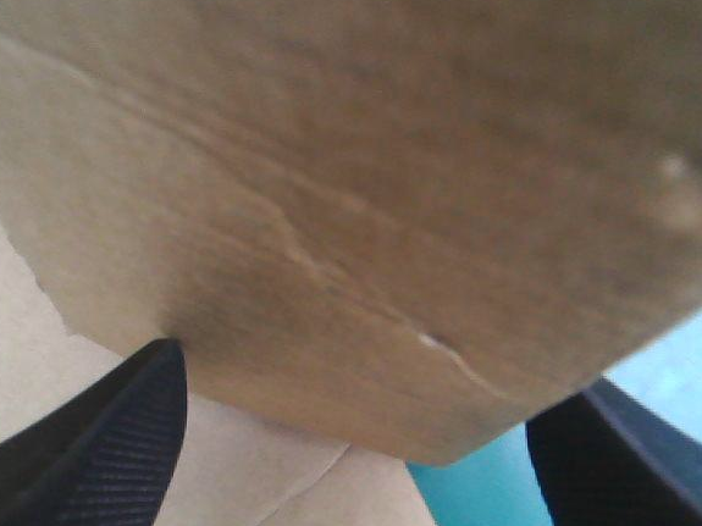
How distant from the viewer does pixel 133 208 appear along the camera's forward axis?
9.0 centimetres

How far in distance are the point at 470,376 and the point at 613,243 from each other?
1.57 inches

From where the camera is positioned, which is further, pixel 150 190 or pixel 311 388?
pixel 311 388

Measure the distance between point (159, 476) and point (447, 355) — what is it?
2.23 inches

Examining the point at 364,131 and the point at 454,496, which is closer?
the point at 364,131

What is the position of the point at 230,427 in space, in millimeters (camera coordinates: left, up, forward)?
(33, -45, 170)

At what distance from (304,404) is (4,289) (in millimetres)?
118

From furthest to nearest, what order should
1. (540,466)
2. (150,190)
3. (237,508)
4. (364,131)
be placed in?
1. (237,508)
2. (540,466)
3. (150,190)
4. (364,131)

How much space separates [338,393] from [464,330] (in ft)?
0.143

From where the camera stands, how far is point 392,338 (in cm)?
9.5

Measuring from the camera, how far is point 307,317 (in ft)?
0.325

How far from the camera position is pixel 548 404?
95 mm

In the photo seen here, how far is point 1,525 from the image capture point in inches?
2.47

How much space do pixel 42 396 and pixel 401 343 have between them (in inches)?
5.24

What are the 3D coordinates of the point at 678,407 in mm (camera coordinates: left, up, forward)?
(-90, -40, 171)

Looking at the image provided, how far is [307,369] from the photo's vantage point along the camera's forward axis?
4.59 inches

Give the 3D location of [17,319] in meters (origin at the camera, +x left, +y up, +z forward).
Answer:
(0.103, -0.017, 0.189)

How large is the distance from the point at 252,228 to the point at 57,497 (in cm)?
4.0

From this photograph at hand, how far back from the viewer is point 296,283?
9.1cm

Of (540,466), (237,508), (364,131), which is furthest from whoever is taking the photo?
(237,508)

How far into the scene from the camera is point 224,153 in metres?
0.072

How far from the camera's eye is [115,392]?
0.096 meters
